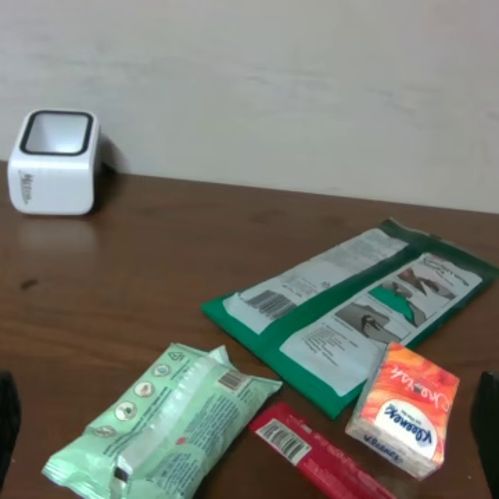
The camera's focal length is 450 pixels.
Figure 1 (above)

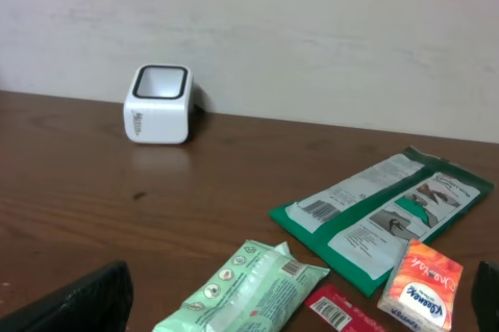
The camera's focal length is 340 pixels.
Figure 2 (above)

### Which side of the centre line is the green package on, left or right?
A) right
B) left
A

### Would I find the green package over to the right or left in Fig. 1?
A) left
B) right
B

